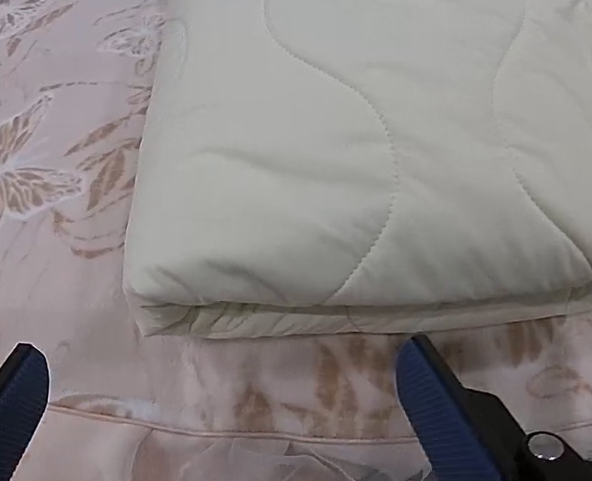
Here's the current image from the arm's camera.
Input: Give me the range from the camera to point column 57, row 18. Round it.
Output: Looks like 0.41 metres.
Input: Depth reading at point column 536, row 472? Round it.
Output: I'd estimate 0.07 metres.
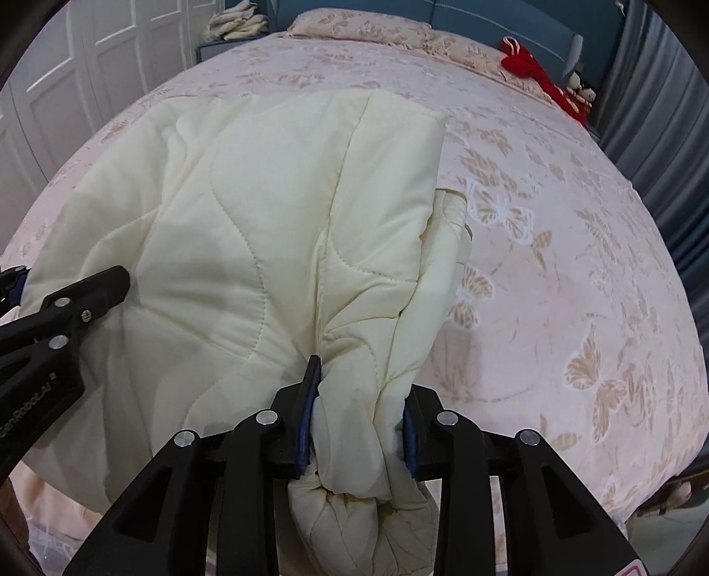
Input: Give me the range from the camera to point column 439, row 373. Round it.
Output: Looks like 0.20 metres.
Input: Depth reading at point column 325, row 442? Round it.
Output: I'd estimate 0.07 metres.
